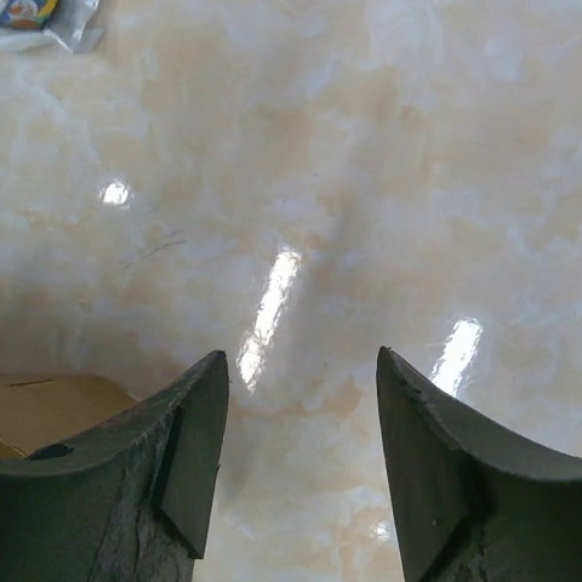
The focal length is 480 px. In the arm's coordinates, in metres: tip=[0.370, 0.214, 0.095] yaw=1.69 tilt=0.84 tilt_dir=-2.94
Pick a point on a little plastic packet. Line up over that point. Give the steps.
Little plastic packet: pixel (66, 29)
Going straight down, the gripper lands at: (320, 333)
Offset right in the picture ≈ -0.110 m
Offset up in the picture ≈ 0.132 m
Picture right, in the arm's axes = (cos(yaw), sin(yaw)) = (cos(1.69), sin(1.69)) = (-0.119, 0.993)
Picture up, in the arm's axes = (-sin(yaw), cos(yaw)) = (-0.993, -0.119)
Move = offset right · picture right + offset up · picture up = -0.110 · (-0.119, 0.993) + 0.132 · (-0.993, -0.119) = (-0.118, -0.125) m
Target = tip + move = (0.370, 0.214) + (-0.118, -0.125) = (0.252, 0.089) m
Distance to move = √((-0.118)² + (-0.125)²) = 0.172 m
Lined up before moving (within 0.02 m)? 0.172 ≥ 0.02, so no
